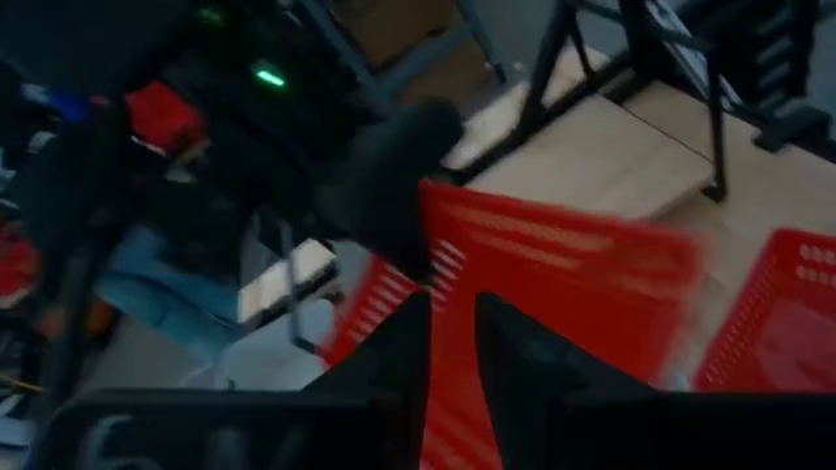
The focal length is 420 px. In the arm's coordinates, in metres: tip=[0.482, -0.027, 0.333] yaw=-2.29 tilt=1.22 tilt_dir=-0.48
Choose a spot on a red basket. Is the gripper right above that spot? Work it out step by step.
Red basket: pixel (771, 354)
Spot straight below the gripper: below the picture
Error right in the picture ≈ 0.112 m
Error up in the picture ≈ 0.111 m
Picture right, in the arm's axes = (cos(yaw), sin(yaw)) = (cos(-2.29), sin(-2.29)) = (-0.659, -0.752)
Picture up, in the arm's axes = (-sin(yaw), cos(yaw)) = (0.752, -0.659)
Move = error right × picture right + error up × picture up = 0.112 × (-0.659, -0.752) + 0.111 × (0.752, -0.659) = (0.010, -0.157) m
Target = tip + move = (0.482, -0.027) + (0.010, -0.157) = (0.492, -0.184) m
Length of the move = √(0.010² + (-0.157)²) = 0.157 m
Lined up (within 0.02 m)? 0.157 ≥ 0.02, so no
